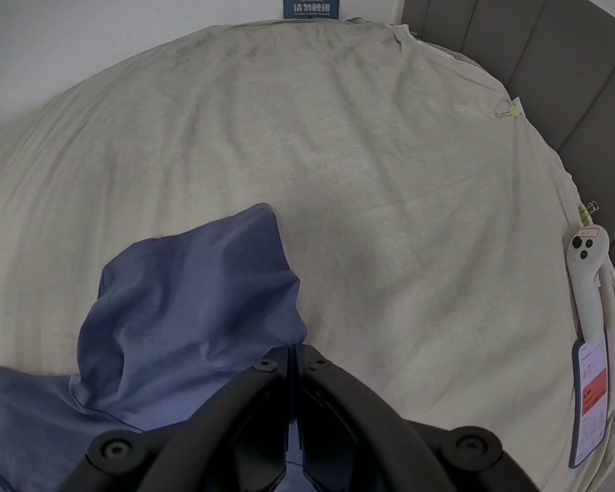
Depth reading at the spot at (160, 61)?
384 mm
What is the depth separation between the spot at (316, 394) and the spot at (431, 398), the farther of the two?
63 mm
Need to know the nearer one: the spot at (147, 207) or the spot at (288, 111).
The spot at (147, 207)
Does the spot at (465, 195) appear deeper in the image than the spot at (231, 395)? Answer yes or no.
Yes
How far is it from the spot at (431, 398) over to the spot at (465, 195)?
181 mm
